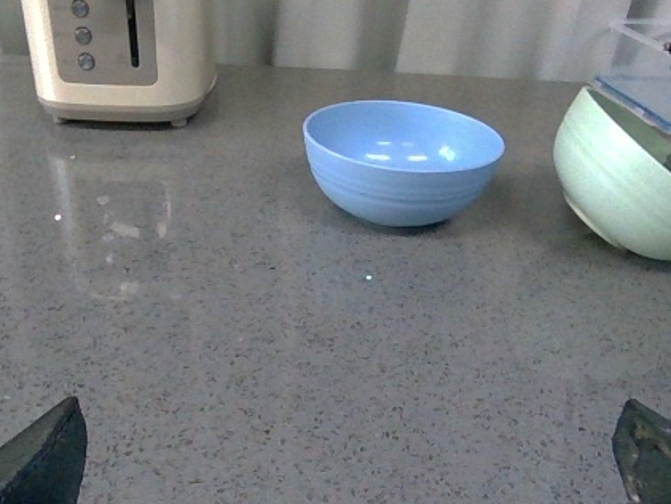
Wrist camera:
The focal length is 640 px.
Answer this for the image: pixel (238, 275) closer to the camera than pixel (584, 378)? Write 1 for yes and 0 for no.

0

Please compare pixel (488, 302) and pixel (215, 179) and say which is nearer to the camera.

pixel (488, 302)

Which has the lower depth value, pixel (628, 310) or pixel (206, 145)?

pixel (628, 310)

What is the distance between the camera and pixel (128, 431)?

around 10.0 inches

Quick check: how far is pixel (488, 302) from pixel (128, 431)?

around 8.3 inches

